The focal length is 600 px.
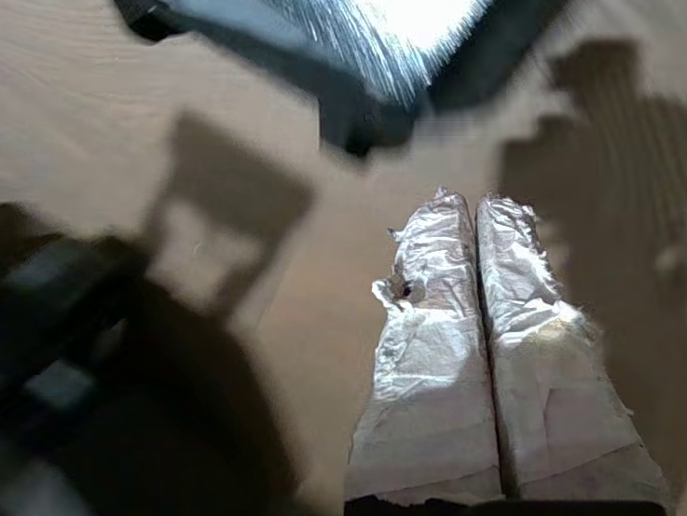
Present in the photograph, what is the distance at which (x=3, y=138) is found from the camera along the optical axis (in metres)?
0.625

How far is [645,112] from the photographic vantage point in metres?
0.453

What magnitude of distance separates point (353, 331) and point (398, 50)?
316 mm

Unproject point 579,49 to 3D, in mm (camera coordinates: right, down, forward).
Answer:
(185, -164, 452)

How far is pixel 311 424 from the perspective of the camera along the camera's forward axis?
64.9 centimetres

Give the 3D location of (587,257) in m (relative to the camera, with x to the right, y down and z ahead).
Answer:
(0.214, -0.001, 0.507)

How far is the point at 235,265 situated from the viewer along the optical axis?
60.4 cm

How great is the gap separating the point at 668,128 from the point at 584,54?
9.0 cm

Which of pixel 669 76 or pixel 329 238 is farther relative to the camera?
pixel 329 238

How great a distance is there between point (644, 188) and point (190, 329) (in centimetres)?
46.0

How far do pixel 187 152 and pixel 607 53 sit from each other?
1.231 ft

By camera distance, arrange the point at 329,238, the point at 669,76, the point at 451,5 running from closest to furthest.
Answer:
the point at 451,5
the point at 669,76
the point at 329,238

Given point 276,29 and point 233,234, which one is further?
point 233,234

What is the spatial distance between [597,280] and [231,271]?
0.346 m

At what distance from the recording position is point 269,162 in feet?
1.823

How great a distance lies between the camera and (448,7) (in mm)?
328

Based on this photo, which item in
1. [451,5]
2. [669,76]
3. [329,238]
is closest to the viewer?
[451,5]

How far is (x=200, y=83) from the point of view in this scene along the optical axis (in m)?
0.547

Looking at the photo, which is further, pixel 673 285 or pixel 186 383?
pixel 186 383

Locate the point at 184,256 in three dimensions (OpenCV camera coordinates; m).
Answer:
(-0.155, -0.002, 0.616)

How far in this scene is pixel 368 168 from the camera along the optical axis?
0.532 meters

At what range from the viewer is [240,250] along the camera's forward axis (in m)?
0.596

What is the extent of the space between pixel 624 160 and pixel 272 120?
30.3 centimetres
